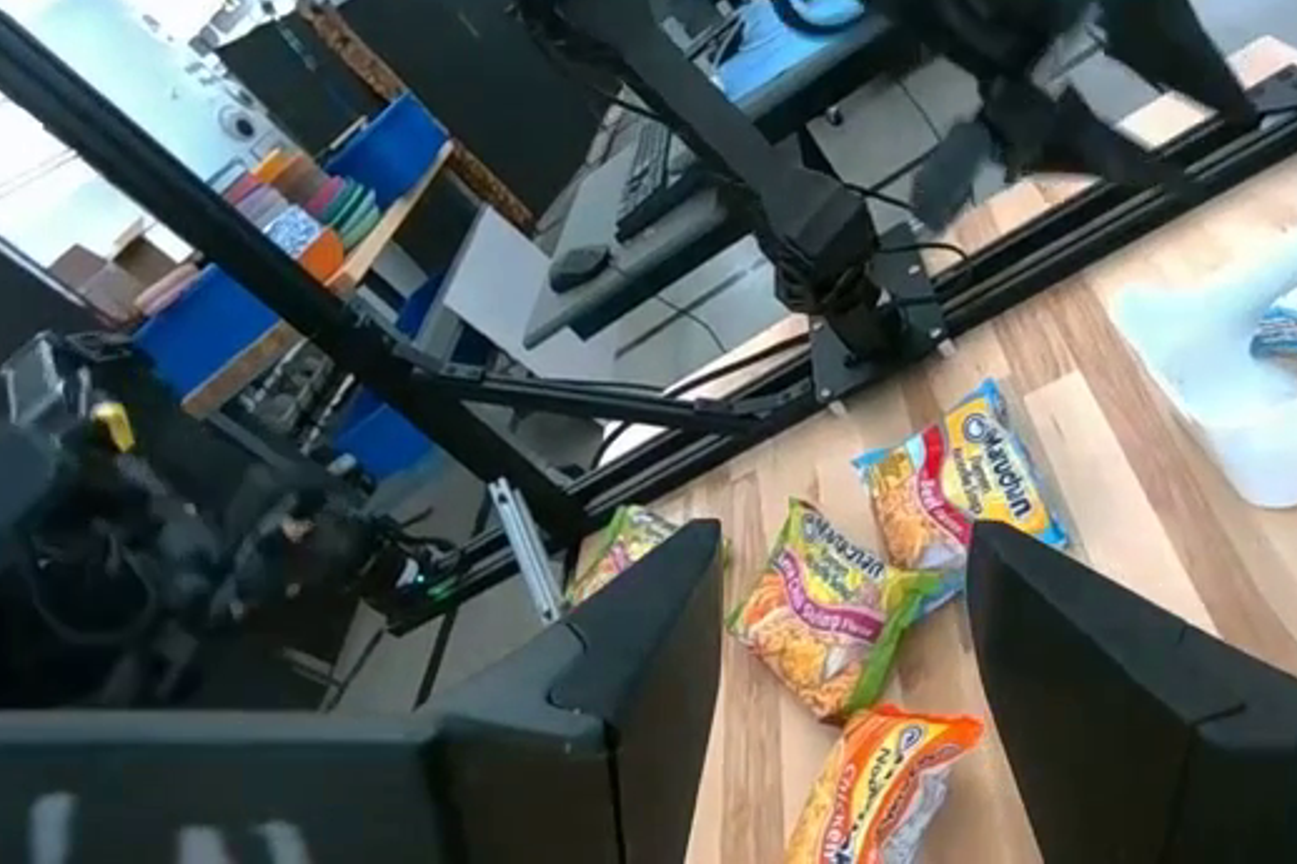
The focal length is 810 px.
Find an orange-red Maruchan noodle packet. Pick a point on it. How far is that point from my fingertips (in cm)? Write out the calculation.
Where the fingertips would meet: pixel (850, 555), depth ≈ 10.9 cm
Orange-red Maruchan noodle packet: pixel (877, 797), depth ≈ 36.2 cm
Ahead = object depth − fingertip depth = 36.2 − 10.9 = 25.3 cm
Right of the fingertips ≈ 3.7 cm
Down from the fingertips ≈ 15.2 cm
Total distance = √(ahead² + right² + down²) = √(25.3² + 3.7² + 15.2²) = 29.7 cm
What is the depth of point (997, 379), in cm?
62.3
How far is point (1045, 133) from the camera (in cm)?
33.6
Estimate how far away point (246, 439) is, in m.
2.371
